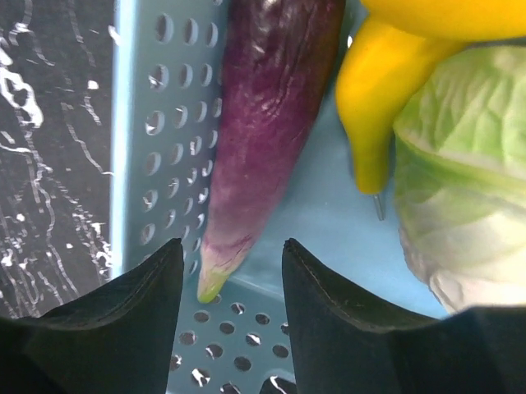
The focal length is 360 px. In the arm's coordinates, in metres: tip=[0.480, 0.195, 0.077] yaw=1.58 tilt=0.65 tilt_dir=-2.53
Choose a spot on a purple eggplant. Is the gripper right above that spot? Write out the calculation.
Purple eggplant: at (261, 123)
Going straight down, the gripper lands at: (246, 230)
Error right in the image: about 0.008 m
Error up in the image: about 0.050 m
Image right, in the arm's axes = (cos(yaw), sin(yaw)) = (cos(1.58), sin(1.58)) = (-0.009, 1.000)
Image up, in the arm's axes = (-sin(yaw), cos(yaw)) = (-1.000, -0.009)
Move = error right * image right + error up * image up = 0.008 * (-0.009, 1.000) + 0.050 * (-1.000, -0.009) = (-0.050, 0.008) m
Target = tip + move = (0.480, 0.195) + (-0.050, 0.008) = (0.430, 0.203) m
Distance to move = sqrt((-0.050)^2 + 0.008^2) = 0.051 m
Lined up (within 0.02 m)? 0.051 >= 0.02, so no
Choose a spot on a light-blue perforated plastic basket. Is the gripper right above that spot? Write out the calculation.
Light-blue perforated plastic basket: at (159, 123)
Going straight down, the gripper lands at: (246, 230)
Error right in the image: about -0.020 m
Error up in the image: about 0.052 m
Image right, in the arm's axes = (cos(yaw), sin(yaw)) = (cos(1.58), sin(1.58)) = (-0.009, 1.000)
Image up, in the arm's axes = (-sin(yaw), cos(yaw)) = (-1.000, -0.009)
Move = error right * image right + error up * image up = -0.020 * (-0.009, 1.000) + 0.052 * (-1.000, -0.009) = (-0.052, -0.020) m
Target = tip + move = (0.480, 0.195) + (-0.052, -0.020) = (0.428, 0.175) m
Distance to move = sqrt((-0.052)^2 + (-0.020)^2) = 0.056 m
Lined up (within 0.02 m)? 0.056 >= 0.02, so no
